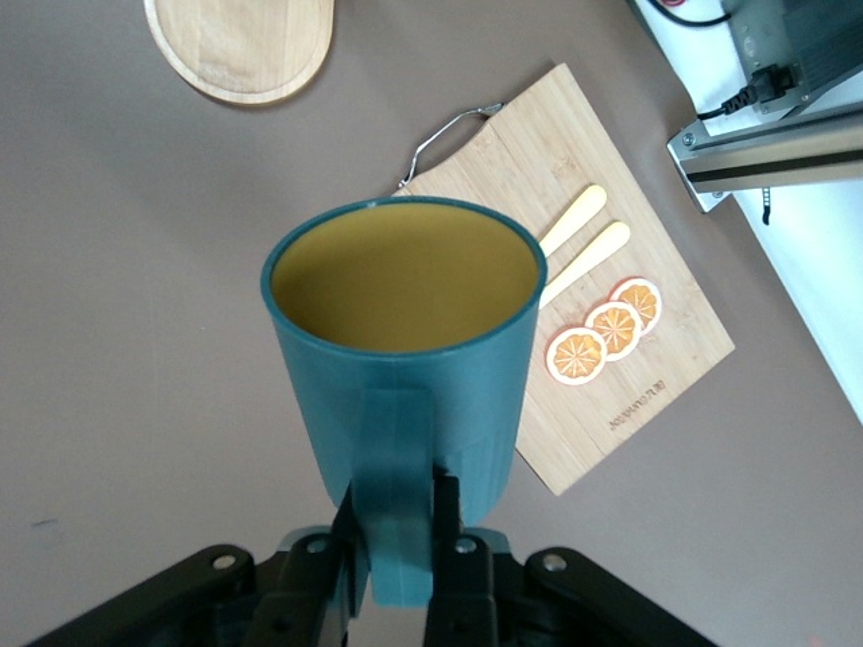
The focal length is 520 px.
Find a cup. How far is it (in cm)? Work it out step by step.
Pixel: (402, 299)
Endpoints: (378, 199), (482, 517)
Apparent span = √((482 − 378)² + (517 − 199)²) = 335 px
True span ≈ 10.8 cm
Distance = focal length × true span ÷ apparent span = 520 × 10.8 ÷ 335 = 16.8 cm
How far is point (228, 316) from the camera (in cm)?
44.6
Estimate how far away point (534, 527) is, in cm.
54.4
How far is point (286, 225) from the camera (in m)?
0.44
